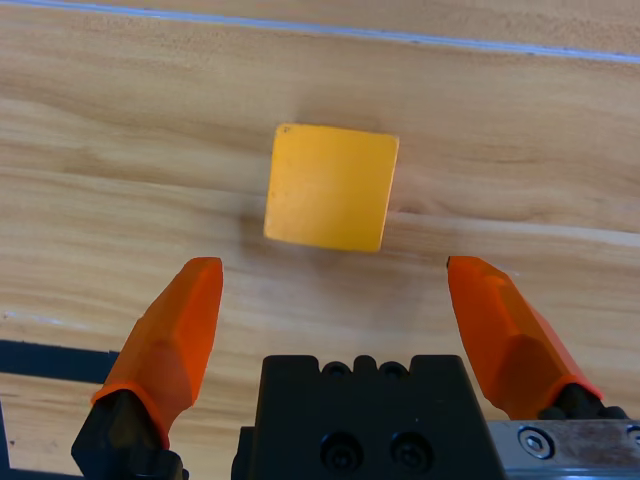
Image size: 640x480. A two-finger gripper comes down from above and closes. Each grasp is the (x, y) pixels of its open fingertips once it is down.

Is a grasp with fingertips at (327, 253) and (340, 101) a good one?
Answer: Yes

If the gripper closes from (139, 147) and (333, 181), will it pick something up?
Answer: No

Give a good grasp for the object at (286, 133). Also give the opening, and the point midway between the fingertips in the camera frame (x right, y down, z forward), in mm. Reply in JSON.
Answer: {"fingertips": [[254, 169], [410, 190]], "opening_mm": 62, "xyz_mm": [5, -27, 154]}

